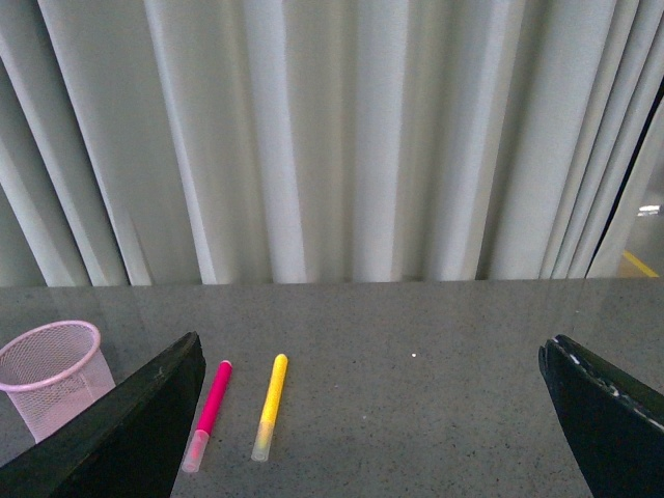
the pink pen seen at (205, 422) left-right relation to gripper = left
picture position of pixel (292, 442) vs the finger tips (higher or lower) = lower
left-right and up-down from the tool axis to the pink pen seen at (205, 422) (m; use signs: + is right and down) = [-0.137, 0.288]
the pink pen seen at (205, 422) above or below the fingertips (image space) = below
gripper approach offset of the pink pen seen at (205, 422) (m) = 0.199
